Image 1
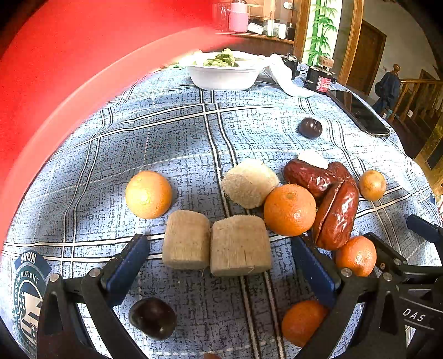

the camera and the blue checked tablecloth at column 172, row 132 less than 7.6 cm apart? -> No.
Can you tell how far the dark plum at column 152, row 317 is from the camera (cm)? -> 6.6 cm.
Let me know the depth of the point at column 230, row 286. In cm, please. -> 9.4 cm.
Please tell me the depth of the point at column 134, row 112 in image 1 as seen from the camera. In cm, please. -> 20.7 cm.
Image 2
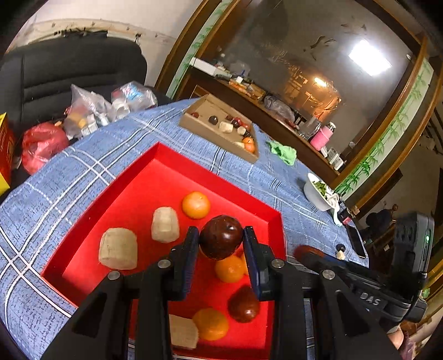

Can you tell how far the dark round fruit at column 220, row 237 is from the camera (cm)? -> 10.3 cm.
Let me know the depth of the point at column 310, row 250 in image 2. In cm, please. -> 17.1 cm.
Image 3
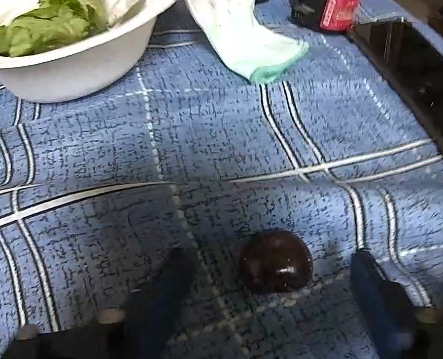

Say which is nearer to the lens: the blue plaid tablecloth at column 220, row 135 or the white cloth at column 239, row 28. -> The blue plaid tablecloth.
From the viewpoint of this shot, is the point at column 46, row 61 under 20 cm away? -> Yes.
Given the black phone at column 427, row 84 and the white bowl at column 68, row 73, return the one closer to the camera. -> The white bowl.
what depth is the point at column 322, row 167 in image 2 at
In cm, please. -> 86.3 cm.
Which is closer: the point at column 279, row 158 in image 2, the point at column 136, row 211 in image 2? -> The point at column 136, row 211 in image 2.
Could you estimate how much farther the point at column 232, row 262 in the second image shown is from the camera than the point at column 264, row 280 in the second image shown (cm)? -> 10.1 cm.
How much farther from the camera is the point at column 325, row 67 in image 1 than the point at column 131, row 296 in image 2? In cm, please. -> 18.7 cm.
